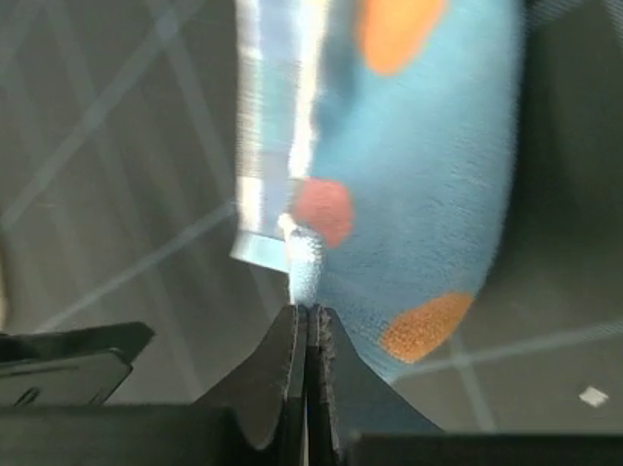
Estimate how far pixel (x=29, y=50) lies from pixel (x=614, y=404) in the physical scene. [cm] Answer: Around 46 centimeters.
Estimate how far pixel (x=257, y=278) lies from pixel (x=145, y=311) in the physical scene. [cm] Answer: Around 13 centimeters.
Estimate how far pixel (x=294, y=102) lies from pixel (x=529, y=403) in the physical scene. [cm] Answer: Around 16 centimeters.
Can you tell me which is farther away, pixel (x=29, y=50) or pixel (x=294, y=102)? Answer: Pixel (x=29, y=50).
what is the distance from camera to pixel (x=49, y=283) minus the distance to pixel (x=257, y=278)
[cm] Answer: Around 20 centimeters.
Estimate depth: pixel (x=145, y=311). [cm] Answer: Around 42 centimeters.
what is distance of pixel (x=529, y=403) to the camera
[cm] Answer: Around 23 centimeters.
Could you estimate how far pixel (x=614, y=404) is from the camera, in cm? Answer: Around 21 centimeters.
